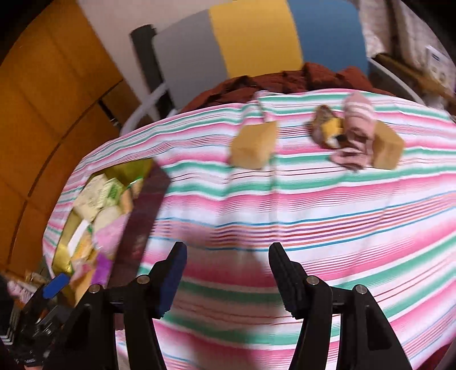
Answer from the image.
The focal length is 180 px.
Edge to edge, the yellow sponge at (x=252, y=148) spans 2.4 inches.
Of the yellow sponge at (x=252, y=148) and the striped cloth, the one sitting further away is the yellow sponge.
